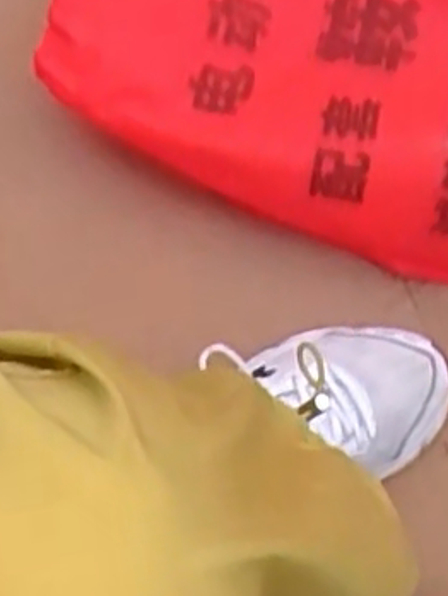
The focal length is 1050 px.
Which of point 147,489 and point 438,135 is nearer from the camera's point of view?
point 147,489

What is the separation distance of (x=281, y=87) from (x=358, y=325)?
17.4cm

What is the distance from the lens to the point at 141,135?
706 millimetres

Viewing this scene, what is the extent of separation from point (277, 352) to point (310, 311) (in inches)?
2.70

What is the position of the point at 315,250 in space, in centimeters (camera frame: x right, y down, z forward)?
(6.3, -3.3, 73.0)

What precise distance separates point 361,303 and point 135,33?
242 millimetres

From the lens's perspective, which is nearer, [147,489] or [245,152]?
[147,489]

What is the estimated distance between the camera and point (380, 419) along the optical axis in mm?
673

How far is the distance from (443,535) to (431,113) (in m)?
0.282

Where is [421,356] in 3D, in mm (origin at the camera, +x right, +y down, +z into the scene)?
(129, 38, 687)

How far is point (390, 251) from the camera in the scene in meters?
0.716

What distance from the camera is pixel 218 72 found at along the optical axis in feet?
2.296

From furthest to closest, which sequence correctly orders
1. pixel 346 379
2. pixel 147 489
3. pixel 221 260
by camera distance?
pixel 221 260 → pixel 346 379 → pixel 147 489

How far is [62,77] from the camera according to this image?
27.22 inches

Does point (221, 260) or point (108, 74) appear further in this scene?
point (221, 260)

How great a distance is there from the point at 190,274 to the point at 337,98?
17.0cm

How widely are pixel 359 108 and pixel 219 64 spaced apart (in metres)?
0.100

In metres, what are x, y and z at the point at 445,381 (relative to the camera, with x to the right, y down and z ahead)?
(0.146, 0.055, 0.690)

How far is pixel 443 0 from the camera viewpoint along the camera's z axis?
0.716 metres

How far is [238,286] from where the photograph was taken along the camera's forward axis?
2.507 feet

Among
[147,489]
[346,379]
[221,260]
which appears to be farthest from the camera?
[221,260]

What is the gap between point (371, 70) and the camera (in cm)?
71.3

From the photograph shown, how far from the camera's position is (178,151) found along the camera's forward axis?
2.322ft
